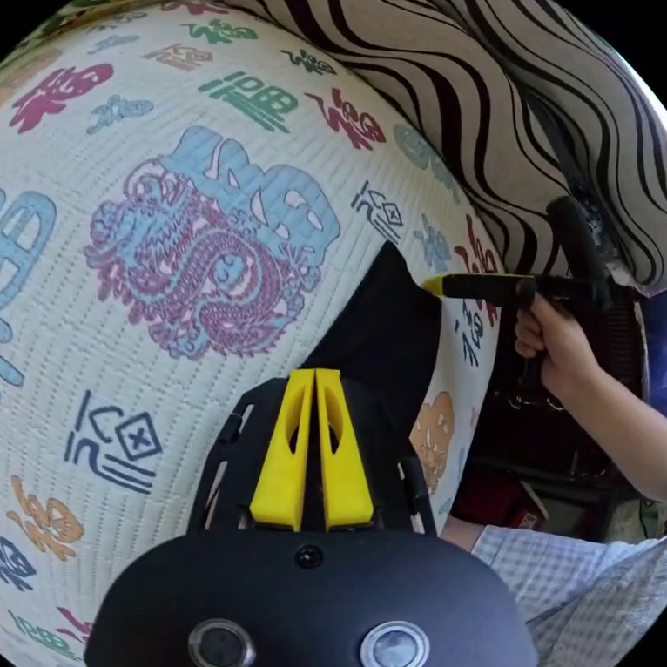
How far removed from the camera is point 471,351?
15.77 inches

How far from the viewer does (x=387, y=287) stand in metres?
0.27

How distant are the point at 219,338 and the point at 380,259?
193 millimetres

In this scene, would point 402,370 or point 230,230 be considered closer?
point 230,230

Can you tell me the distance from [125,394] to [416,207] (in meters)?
0.42

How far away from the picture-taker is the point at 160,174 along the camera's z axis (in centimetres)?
14.9

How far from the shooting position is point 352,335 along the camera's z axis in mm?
239

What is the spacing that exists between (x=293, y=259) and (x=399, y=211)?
19.1cm

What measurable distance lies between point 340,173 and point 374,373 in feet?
0.77

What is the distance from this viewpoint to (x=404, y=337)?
28.4 centimetres

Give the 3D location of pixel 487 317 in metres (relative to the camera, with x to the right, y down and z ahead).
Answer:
(0.318, -0.041, 0.454)

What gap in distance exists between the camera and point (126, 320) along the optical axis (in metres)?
0.13

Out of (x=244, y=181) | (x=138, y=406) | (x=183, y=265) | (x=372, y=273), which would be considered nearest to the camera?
(x=138, y=406)

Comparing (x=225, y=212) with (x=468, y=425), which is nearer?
(x=225, y=212)

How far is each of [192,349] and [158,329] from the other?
0.094 ft

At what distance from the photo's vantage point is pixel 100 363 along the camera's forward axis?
0.12 metres

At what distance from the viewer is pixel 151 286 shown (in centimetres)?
14.5

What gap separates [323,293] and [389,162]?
10.22 inches

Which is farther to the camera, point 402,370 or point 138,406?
point 402,370

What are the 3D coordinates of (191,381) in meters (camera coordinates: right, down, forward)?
(-0.103, 0.033, 0.156)

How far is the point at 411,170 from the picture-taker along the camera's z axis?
35.1 centimetres

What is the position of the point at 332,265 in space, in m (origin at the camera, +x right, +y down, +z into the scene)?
(-0.001, -0.067, 0.238)

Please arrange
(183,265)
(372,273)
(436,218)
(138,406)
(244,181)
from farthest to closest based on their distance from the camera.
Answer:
(436,218)
(372,273)
(244,181)
(183,265)
(138,406)
